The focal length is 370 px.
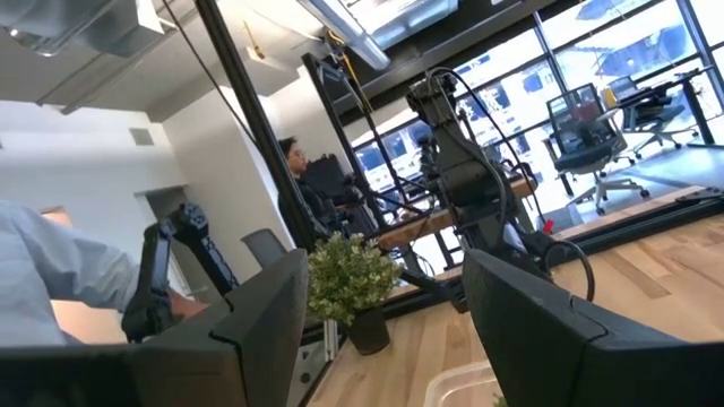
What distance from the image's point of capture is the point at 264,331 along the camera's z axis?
0.217ft

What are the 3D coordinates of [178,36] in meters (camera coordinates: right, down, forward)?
(-1.587, -1.444, 3.200)

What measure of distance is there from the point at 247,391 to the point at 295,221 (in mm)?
737

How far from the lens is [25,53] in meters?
2.685

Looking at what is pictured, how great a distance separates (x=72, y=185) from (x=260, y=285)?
13.150 feet

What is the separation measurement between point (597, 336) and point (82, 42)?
10.024 ft

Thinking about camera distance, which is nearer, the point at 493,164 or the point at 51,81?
the point at 493,164

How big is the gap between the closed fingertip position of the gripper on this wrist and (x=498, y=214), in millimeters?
368

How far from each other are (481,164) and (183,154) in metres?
4.377

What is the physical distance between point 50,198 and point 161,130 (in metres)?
1.521

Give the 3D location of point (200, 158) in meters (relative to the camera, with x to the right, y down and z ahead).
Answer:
(-1.800, -0.485, 4.168)

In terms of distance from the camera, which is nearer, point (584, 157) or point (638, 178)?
point (584, 157)

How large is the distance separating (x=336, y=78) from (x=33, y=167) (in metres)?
2.614

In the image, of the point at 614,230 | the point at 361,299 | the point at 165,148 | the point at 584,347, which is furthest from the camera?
the point at 165,148

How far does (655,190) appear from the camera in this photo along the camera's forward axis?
130.18 inches

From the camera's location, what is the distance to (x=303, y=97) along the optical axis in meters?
4.233

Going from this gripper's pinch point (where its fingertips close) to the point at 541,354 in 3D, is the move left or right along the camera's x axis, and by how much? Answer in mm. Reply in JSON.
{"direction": "right", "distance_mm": 25}

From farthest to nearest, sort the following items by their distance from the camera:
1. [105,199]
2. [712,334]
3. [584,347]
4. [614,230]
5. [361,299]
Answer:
[105,199], [614,230], [361,299], [712,334], [584,347]

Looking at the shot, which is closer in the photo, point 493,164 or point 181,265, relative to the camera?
point 493,164

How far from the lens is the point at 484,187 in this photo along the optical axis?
46.1cm

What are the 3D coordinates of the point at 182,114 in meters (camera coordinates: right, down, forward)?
(-2.025, -0.995, 4.202)

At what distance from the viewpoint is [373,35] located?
3.888 metres

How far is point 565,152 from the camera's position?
360.0 centimetres

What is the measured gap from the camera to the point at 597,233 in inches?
27.90

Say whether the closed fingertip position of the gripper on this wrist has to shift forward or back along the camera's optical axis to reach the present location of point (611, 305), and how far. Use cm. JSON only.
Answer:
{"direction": "forward", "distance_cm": 38.4}

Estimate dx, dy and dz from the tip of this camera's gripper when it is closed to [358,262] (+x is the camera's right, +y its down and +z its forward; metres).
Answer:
(-0.013, 0.087, 0.528)

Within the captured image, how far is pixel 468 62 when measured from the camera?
4249mm
